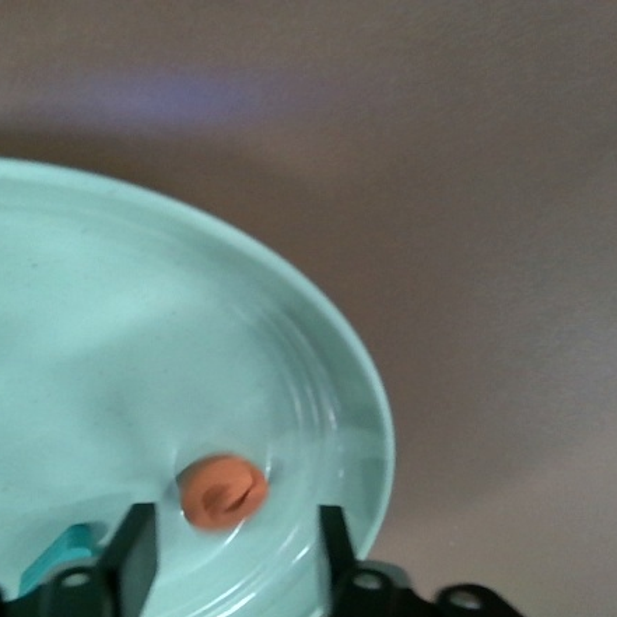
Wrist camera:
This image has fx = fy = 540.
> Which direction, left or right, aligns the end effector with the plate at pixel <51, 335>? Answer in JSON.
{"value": "left"}
